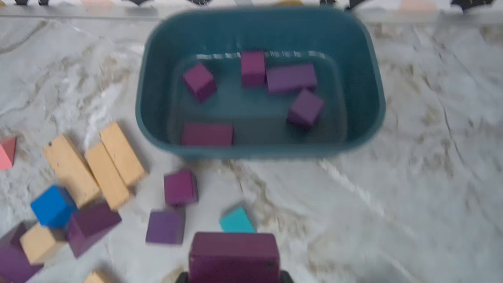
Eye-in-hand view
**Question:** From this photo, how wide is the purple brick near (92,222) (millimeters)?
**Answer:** I'd estimate 35 millimeters.

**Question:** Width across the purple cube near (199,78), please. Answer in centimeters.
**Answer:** 3.2 centimeters wide.

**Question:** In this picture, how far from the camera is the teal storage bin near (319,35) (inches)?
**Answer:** Estimated at 12.6 inches.

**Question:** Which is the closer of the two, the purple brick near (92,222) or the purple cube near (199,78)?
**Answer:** The purple brick is nearer.

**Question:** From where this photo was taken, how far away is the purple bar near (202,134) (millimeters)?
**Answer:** About 296 millimeters.

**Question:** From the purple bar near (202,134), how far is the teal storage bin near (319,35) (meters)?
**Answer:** They're about 0.184 meters apart.

